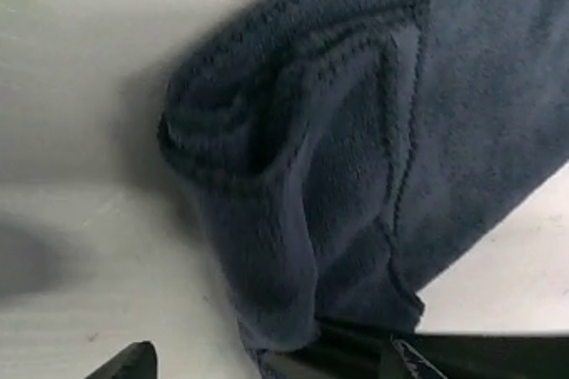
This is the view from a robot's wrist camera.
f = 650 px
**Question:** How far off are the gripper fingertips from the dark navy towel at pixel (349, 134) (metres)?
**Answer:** 0.061 m

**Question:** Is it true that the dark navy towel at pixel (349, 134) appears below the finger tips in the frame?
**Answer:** no

